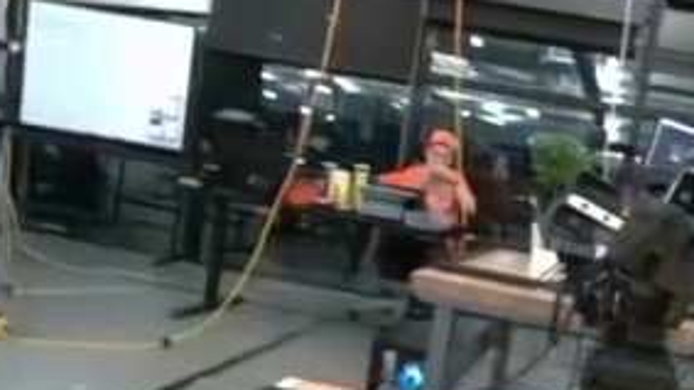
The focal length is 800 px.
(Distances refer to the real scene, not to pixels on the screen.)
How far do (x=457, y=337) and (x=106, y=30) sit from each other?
2.48 m

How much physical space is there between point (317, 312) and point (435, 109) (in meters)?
1.26

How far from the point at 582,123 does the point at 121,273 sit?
268.9 cm

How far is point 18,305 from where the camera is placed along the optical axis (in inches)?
160.67

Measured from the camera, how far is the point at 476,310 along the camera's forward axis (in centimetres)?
194.4

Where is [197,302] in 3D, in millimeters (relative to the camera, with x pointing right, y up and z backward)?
(-763, -580, -4434)

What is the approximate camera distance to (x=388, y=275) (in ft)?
13.59

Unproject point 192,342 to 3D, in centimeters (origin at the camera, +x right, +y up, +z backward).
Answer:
(-68.5, -68.1, -382.4)

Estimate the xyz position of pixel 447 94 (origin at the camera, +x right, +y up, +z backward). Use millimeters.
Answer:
(546, 533, -4299)

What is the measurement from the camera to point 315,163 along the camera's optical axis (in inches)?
159.71

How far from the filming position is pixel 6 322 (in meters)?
3.80

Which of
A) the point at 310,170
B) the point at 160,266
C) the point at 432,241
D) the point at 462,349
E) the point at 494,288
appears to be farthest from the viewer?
the point at 160,266

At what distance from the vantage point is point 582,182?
2.032 ft

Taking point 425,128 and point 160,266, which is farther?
point 160,266

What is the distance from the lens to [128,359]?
3515mm

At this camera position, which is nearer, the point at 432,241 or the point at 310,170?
the point at 432,241

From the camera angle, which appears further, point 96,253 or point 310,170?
point 96,253

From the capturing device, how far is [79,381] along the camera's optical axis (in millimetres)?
3192

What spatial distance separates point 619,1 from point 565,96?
1.876ft

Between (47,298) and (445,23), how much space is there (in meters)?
2.44

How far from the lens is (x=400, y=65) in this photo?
14.345 ft

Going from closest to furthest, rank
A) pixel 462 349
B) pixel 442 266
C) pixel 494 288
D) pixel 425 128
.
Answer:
pixel 494 288 < pixel 442 266 < pixel 462 349 < pixel 425 128

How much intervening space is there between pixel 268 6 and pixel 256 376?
210.9cm
